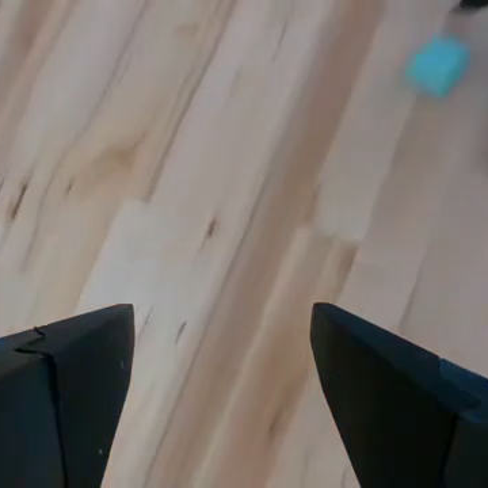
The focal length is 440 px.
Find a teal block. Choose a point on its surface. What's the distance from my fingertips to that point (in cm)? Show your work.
Where the fingertips would meet: pixel (222, 325), depth ≈ 11.0 cm
Teal block: pixel (441, 61), depth ≈ 31.9 cm
Ahead = object depth - fingertip depth = 31.9 - 11.0 = 20.9 cm
Right of the fingertips ≈ 18.0 cm
Down from the fingertips ≈ -15.6 cm
Distance = sqrt(ahead^2 + right^2 + down^2) = sqrt(20.9^2 + 18.0^2 + (-15.6)^2) = 31.7 cm
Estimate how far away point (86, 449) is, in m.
0.07
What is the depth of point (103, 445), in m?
0.08
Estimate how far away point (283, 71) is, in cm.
34.3
